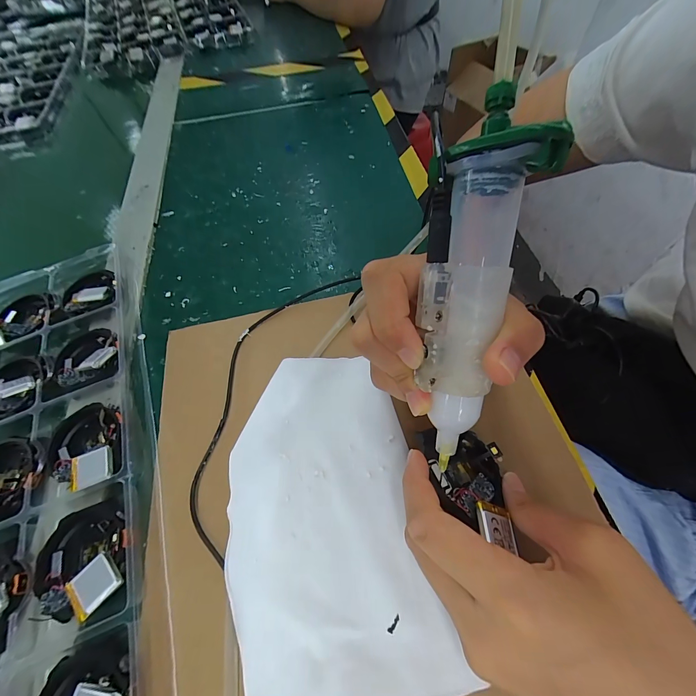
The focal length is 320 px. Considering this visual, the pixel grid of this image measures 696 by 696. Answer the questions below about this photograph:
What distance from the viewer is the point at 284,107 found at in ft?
1.44

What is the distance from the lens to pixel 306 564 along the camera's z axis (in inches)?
6.76

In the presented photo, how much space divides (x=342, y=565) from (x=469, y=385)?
123 millimetres

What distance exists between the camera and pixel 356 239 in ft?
1.01

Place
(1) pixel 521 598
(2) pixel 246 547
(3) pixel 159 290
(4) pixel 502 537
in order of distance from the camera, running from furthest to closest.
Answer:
(3) pixel 159 290
(2) pixel 246 547
(4) pixel 502 537
(1) pixel 521 598

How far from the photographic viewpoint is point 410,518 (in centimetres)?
13.6

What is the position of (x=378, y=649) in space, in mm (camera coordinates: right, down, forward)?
(15, 146, 153)

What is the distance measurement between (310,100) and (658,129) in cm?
40.3

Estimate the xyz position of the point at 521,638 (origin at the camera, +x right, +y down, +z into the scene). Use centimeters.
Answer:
(5.8, 9.7, 10.5)

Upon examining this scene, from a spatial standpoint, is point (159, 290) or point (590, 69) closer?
point (590, 69)

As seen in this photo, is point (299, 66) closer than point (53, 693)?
No

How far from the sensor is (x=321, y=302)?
0.27 m

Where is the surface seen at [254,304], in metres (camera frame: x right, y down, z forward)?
(-0.082, -0.038, 0.275)

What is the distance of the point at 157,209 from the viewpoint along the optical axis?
347 millimetres

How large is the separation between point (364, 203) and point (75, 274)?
0.962 feet

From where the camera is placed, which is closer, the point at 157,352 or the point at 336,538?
the point at 336,538

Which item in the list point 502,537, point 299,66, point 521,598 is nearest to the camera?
point 521,598

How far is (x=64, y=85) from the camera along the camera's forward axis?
1.692 ft

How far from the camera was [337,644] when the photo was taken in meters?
0.15

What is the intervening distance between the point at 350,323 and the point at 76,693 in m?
0.24

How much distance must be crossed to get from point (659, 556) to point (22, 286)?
1.956ft

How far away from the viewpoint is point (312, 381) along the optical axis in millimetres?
222
